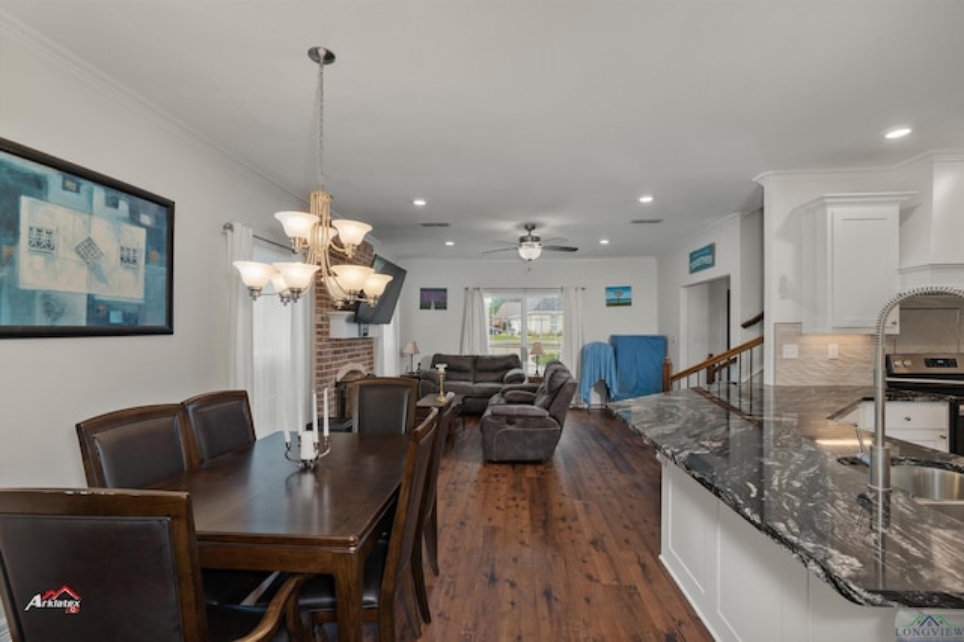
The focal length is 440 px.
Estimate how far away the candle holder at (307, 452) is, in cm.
203.1
